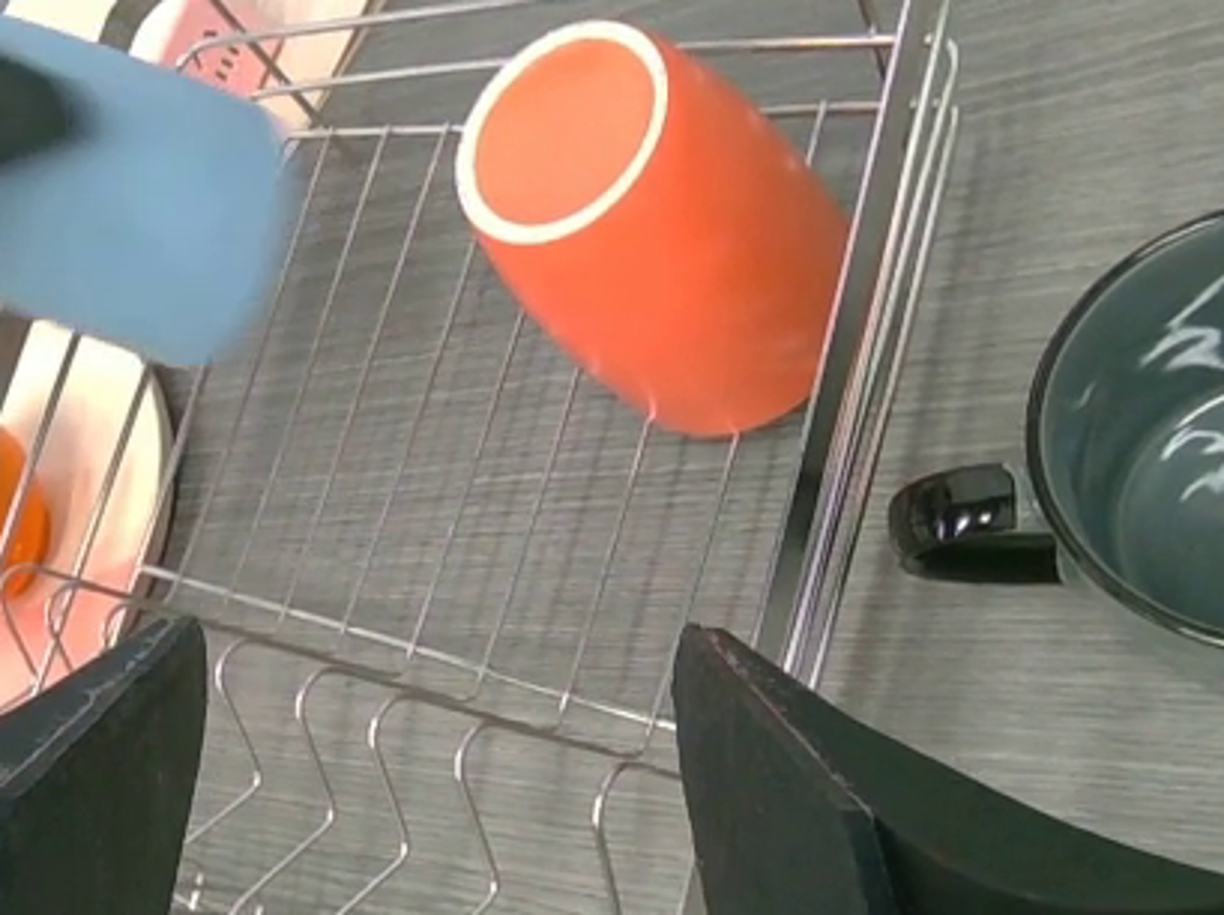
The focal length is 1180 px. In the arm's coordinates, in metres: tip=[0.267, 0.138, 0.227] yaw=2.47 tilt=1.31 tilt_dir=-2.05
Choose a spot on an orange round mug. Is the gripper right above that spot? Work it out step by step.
Orange round mug: at (641, 207)
Spot straight below the gripper: (900, 817)
Offset right in the picture ≈ -0.006 m
Offset up in the picture ≈ 0.120 m
Picture right, in the arm's axes = (cos(yaw), sin(yaw)) = (cos(2.47), sin(2.47)) = (-0.783, 0.622)
Picture up, in the arm's axes = (-sin(yaw), cos(yaw)) = (-0.622, -0.783)
Move = offset right * picture right + offset up * picture up = -0.006 * (-0.783, 0.622) + 0.120 * (-0.622, -0.783) = (-0.070, -0.098) m
Target = tip + move = (0.267, 0.138) + (-0.070, -0.098) = (0.197, 0.040) m
Distance to move = sqrt((-0.070)^2 + (-0.098)^2) = 0.120 m
Lined up (within 0.02 m)? 0.120 >= 0.02, so no
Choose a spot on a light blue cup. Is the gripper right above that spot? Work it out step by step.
Light blue cup: at (136, 237)
Spot straight below the gripper: (900, 817)
Offset right in the picture ≈ -0.111 m
Offset up in the picture ≈ 0.122 m
Picture right, in the arm's axes = (cos(yaw), sin(yaw)) = (cos(2.47), sin(2.47)) = (-0.783, 0.622)
Picture up, in the arm's axes = (-sin(yaw), cos(yaw)) = (-0.622, -0.783)
Move = offset right * picture right + offset up * picture up = -0.111 * (-0.783, 0.622) + 0.122 * (-0.622, -0.783) = (0.011, -0.165) m
Target = tip + move = (0.267, 0.138) + (0.011, -0.165) = (0.278, -0.027) m
Distance to move = sqrt(0.011^2 + (-0.165)^2) = 0.165 m
Lined up (within 0.02 m)? 0.165 >= 0.02, so no
